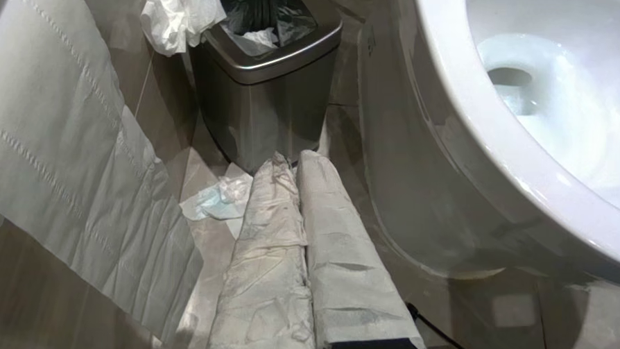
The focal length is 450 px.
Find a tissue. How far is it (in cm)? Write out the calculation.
Pixel: (182, 9)
Edge pixels: (143, 28), (220, 3)
Size in the image = sqrt((220 - 143)^2 + (28 - 3)^2) = 81 px
Physical size: about 10.5 cm
Depth = focal length * physical size / size in the image = 450 * 10.5 / 81 = 58.3 cm
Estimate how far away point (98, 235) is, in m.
0.247
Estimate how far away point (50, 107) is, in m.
0.181
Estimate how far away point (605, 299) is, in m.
0.715
